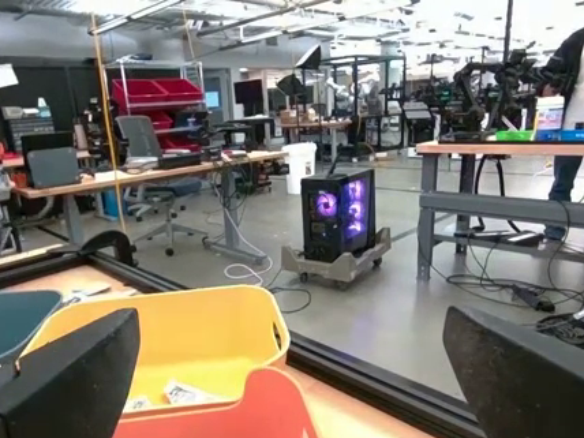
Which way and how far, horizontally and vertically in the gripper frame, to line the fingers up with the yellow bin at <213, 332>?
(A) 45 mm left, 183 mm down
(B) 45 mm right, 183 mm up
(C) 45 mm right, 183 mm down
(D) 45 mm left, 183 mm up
A
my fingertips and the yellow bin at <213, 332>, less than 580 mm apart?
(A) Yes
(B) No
A
